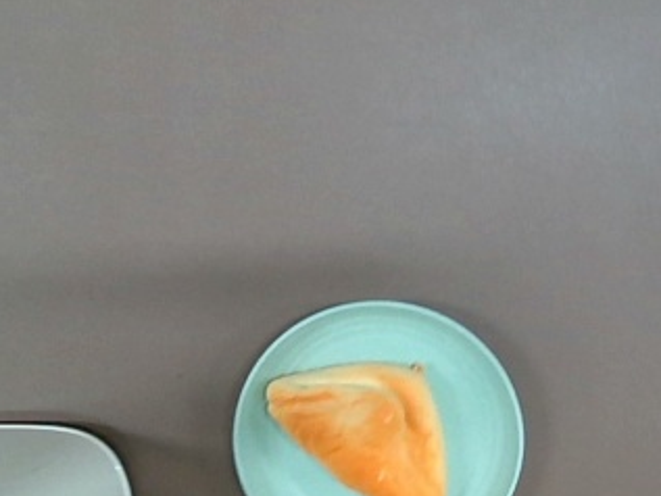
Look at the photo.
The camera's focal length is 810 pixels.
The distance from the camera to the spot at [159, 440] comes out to 0.590 meters.
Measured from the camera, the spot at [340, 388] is 0.537 meters away.
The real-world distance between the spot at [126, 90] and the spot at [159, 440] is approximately 0.248 meters.
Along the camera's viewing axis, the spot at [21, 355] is 0.594 meters out.
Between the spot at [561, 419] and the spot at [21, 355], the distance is 0.390 meters.
